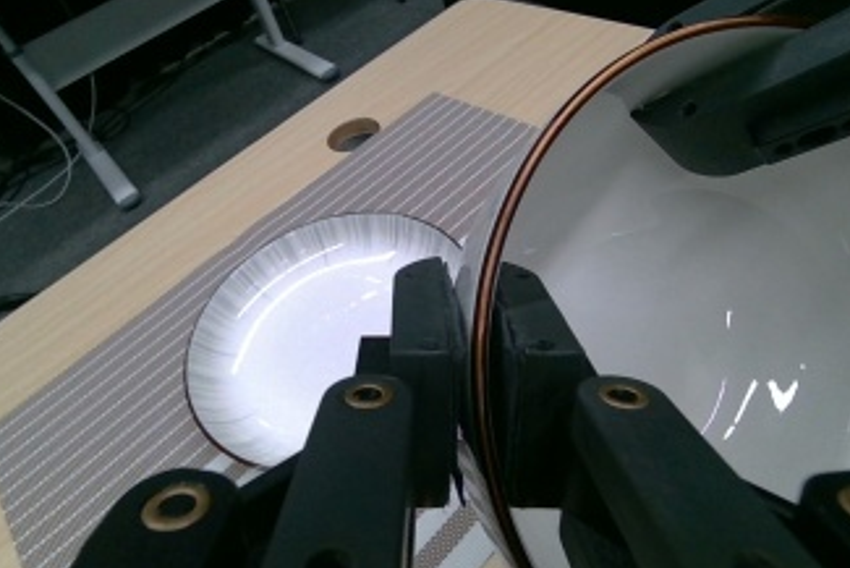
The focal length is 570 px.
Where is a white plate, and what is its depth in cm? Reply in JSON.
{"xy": [296, 304], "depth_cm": 38.0}
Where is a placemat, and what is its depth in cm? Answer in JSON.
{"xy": [103, 430], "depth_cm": 36.1}
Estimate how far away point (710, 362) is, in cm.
13.8
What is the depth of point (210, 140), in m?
1.840
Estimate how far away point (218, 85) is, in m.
2.086
